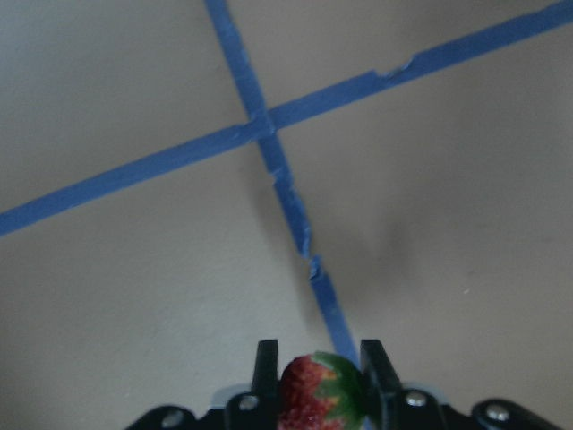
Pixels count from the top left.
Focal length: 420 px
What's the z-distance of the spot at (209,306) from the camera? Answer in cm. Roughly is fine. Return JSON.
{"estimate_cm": 19}
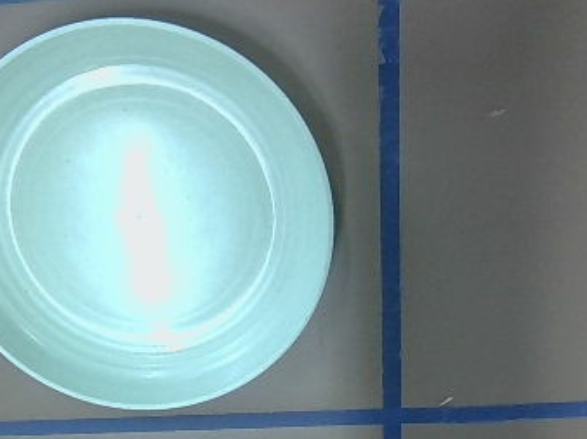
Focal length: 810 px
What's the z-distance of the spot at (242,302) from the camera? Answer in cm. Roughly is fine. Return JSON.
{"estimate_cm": 42}
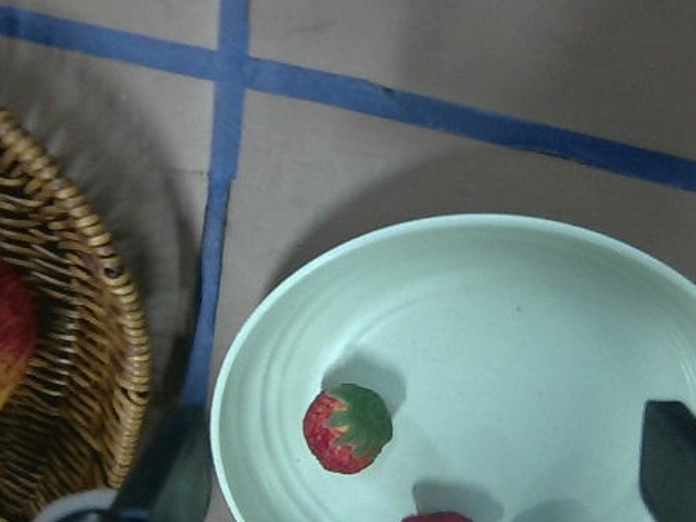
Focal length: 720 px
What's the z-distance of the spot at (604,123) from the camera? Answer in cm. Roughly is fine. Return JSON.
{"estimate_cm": 22}
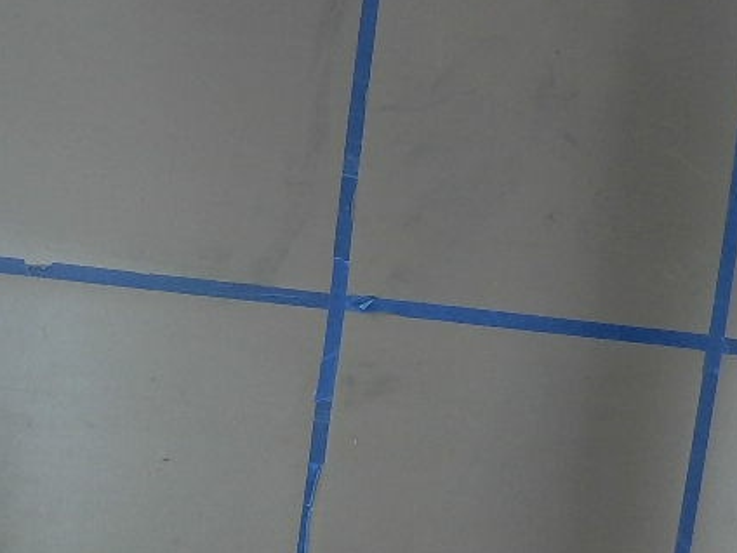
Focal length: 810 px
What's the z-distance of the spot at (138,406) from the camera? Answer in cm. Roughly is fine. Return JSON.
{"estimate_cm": 48}
